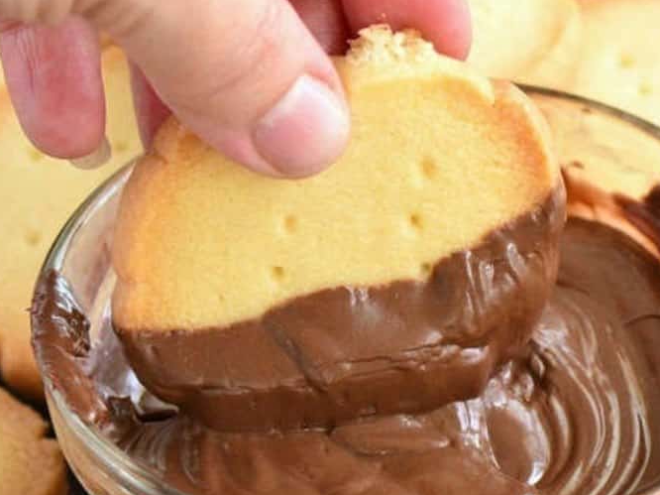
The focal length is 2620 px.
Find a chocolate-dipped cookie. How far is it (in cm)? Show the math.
Location: (345, 255)
Opposite edges: (127, 347), (555, 162)
Size in pixels = √((555 − 127)² + (347 − 162)²) = 466 px
Real size ≈ 6.3 cm
Distance = focal length × real size ÷ size in pixels = 2620 × 6.3 ÷ 466 = 35.4 cm
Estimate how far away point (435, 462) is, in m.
0.353
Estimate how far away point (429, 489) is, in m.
0.349
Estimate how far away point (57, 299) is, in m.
0.373
